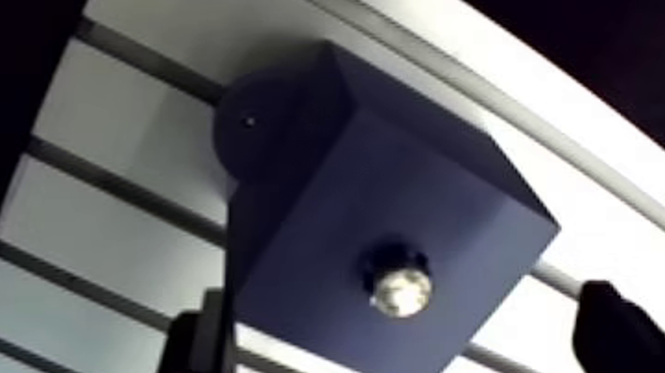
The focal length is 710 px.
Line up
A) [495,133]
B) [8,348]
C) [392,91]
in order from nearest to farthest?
[392,91]
[495,133]
[8,348]

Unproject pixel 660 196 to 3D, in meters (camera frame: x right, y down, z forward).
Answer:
(0.145, 0.003, 0.290)

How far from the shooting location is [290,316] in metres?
0.208

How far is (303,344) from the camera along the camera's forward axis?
0.213 meters

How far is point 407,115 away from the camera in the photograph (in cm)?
20.8

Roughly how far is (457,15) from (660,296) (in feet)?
0.573

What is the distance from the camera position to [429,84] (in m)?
0.257

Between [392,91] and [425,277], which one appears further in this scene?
[392,91]

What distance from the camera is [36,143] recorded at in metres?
0.253

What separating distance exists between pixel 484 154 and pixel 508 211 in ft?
0.103

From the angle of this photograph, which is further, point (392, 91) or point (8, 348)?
point (8, 348)

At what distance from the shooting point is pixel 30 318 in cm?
28.1

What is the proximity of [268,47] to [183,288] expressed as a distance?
0.106 meters

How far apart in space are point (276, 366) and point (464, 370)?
0.088 m

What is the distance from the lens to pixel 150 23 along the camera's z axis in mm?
233

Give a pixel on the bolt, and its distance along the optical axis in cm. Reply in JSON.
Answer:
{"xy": [398, 290], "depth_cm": 19.9}

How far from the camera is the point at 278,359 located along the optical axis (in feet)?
1.002

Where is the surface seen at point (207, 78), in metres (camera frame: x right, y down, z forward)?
(-0.044, -0.038, 0.245)
